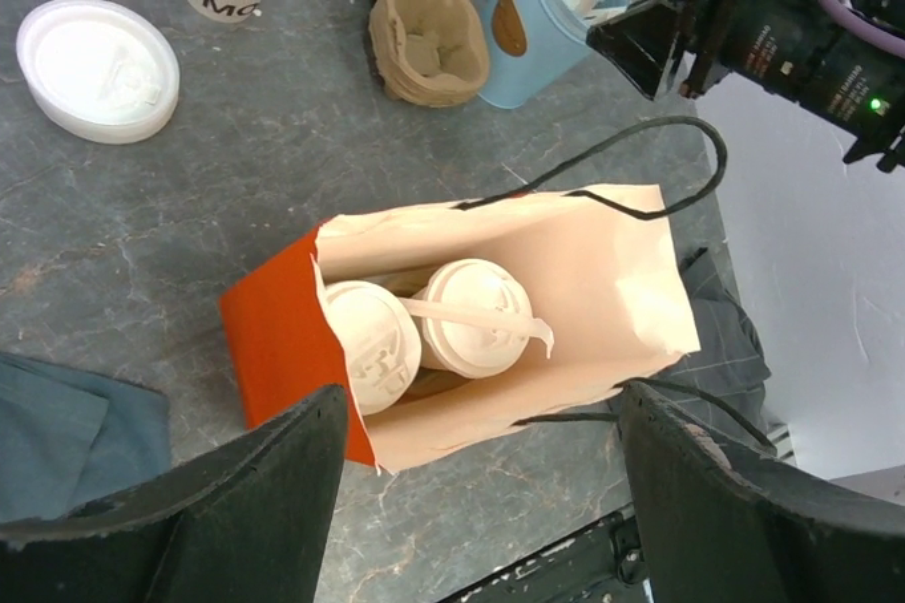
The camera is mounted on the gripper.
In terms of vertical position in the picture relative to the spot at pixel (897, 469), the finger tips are further up.
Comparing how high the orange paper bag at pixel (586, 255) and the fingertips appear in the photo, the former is higher.
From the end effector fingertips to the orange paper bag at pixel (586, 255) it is 10.6 inches.
